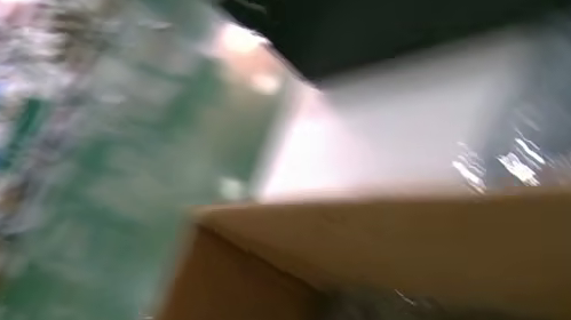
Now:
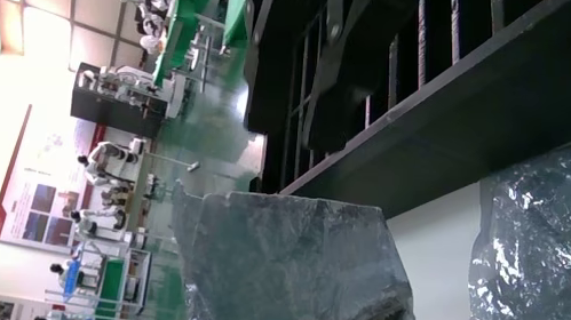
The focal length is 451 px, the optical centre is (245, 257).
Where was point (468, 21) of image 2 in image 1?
out of view
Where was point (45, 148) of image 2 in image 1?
out of view
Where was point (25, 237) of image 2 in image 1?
out of view
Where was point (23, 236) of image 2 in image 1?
out of view
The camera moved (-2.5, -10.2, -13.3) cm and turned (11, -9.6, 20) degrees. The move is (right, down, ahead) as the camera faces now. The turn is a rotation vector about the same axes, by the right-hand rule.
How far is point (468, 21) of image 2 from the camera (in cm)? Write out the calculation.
Match in image 1: out of view, so can't triangulate
Estimated depth: about 38.7 cm
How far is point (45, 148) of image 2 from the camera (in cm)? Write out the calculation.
Match in image 1: out of view, so can't triangulate
Estimated depth: about 670.5 cm
